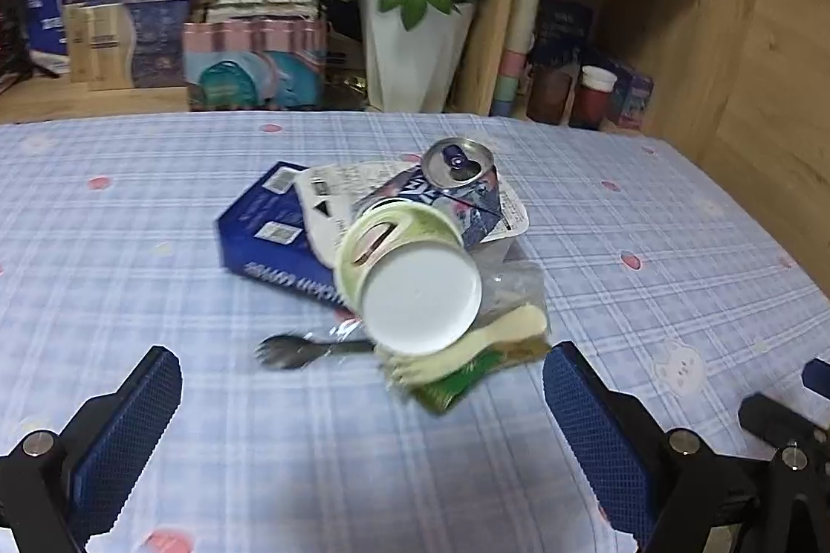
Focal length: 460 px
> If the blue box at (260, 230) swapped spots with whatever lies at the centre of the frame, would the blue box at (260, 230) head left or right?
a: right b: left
a
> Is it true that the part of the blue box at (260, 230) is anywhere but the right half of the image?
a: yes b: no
a
